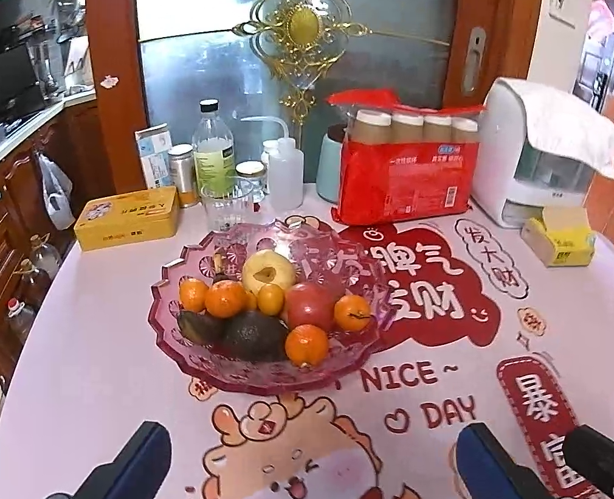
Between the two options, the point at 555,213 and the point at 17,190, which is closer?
the point at 555,213

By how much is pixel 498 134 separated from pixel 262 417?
634 millimetres

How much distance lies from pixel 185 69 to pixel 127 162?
215mm

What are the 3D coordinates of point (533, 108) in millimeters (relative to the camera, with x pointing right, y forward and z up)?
(382, 531, 264)

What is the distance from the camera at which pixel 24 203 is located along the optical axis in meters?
1.36

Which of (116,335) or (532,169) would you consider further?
(532,169)

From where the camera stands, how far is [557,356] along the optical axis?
16.97 inches

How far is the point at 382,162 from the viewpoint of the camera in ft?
1.91

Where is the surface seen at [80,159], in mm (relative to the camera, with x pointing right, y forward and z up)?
(-1316, 1885, 598)

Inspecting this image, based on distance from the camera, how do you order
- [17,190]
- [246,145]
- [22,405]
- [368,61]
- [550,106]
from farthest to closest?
[17,190] > [246,145] > [368,61] > [550,106] > [22,405]

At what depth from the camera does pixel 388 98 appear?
57.7 centimetres

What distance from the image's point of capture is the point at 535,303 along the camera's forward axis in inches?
20.44

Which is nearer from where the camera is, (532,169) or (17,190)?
(532,169)

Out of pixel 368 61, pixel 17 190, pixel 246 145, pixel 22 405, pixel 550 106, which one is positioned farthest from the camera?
pixel 17 190

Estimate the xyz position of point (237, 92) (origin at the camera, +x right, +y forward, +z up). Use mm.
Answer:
(-134, 686, 314)

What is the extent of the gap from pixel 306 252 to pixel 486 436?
429mm

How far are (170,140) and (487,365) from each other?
0.66 meters

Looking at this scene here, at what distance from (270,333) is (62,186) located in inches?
69.44

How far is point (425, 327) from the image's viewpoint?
1.536ft

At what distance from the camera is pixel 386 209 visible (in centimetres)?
63.5

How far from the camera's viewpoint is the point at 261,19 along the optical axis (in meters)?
0.60

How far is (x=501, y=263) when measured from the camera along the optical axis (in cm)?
59.5

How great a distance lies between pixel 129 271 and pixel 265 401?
316mm
